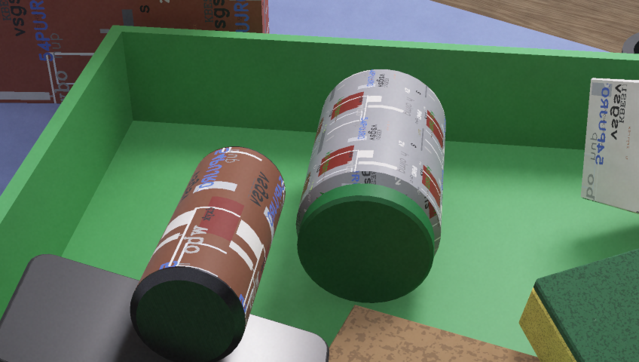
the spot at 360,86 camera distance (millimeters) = 621
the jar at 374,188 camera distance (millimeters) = 535
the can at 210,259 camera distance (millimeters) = 453
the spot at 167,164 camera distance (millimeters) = 693
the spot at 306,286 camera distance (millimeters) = 589
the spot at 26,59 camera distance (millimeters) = 744
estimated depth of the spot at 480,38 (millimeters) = 853
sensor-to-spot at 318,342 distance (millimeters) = 507
